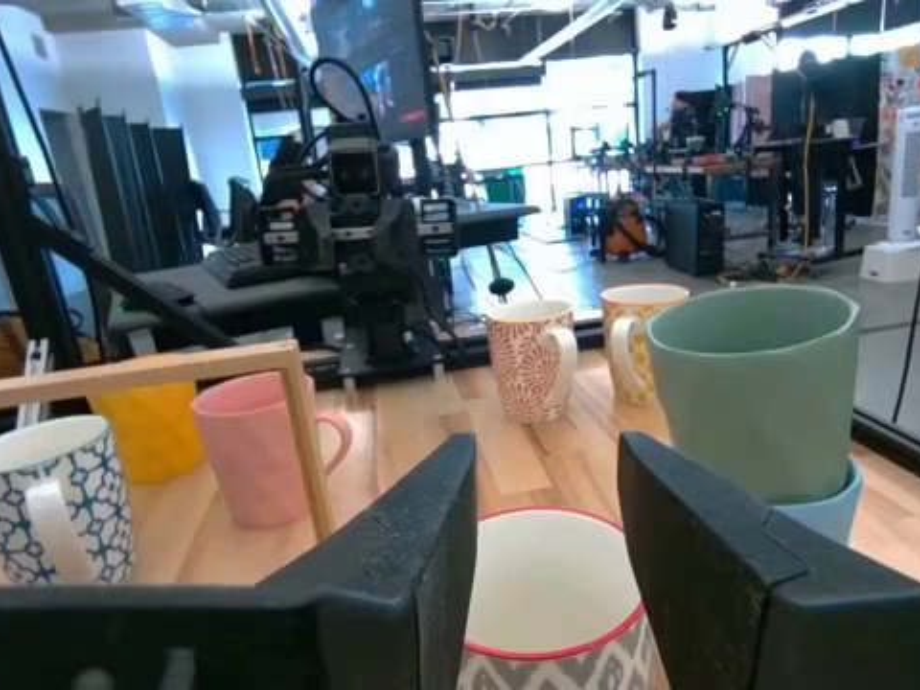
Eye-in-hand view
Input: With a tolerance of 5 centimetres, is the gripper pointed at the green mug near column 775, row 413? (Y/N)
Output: N
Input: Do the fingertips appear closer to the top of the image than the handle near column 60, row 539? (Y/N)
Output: Y
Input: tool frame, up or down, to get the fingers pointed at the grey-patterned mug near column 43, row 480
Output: Down
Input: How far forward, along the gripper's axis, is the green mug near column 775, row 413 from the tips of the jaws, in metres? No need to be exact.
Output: 0.13 metres
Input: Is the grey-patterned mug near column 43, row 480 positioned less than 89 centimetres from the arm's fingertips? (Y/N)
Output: Y
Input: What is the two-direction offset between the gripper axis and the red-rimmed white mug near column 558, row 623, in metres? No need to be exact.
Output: 0.01 metres right and 0.10 metres down
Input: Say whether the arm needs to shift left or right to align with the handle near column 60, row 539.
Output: Left
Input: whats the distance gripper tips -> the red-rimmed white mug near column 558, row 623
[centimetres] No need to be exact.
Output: 12 centimetres
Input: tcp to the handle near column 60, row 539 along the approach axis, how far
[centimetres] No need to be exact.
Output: 20 centimetres
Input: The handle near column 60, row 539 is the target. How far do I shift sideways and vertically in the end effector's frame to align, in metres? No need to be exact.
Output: 0.27 metres left and 0.18 metres down
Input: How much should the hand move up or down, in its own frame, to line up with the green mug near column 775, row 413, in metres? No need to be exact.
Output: 0.06 metres down
